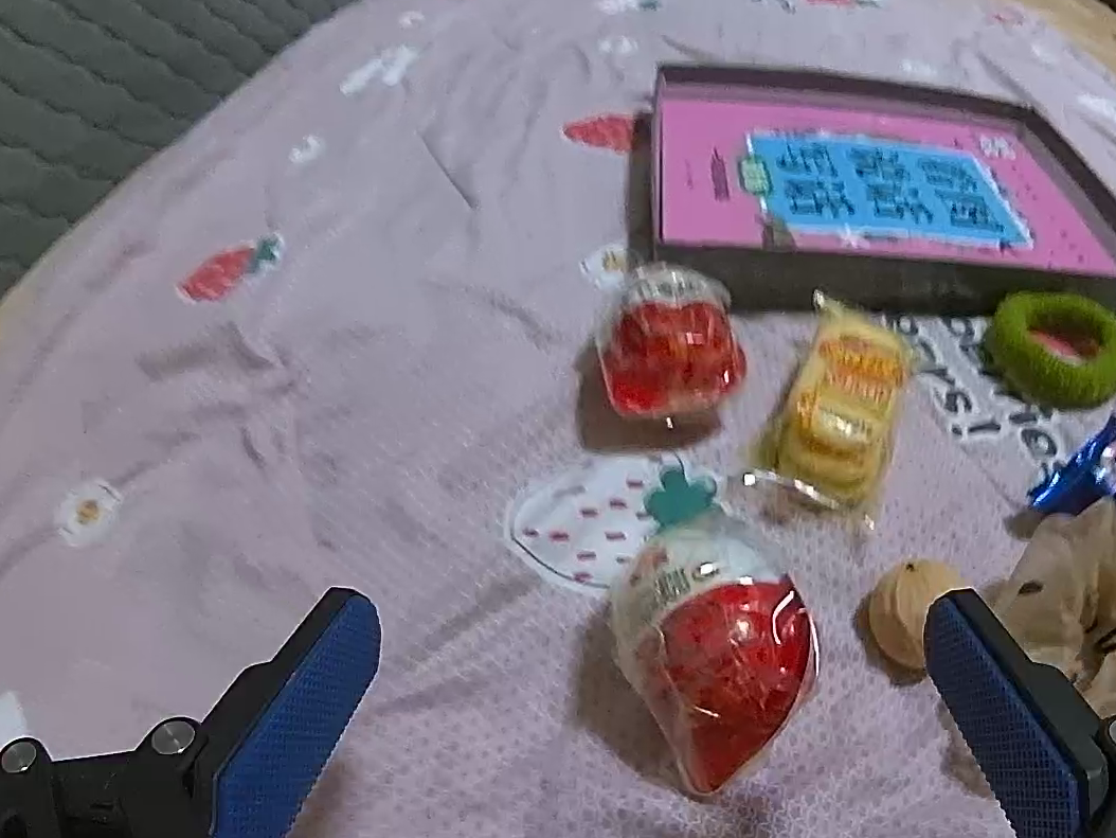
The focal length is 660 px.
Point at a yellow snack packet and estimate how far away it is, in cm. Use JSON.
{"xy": [829, 431], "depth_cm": 21.7}
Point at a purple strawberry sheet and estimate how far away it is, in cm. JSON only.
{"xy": [306, 360], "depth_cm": 26.2}
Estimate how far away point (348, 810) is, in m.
0.143
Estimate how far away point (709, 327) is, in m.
0.229
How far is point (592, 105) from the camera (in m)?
0.440
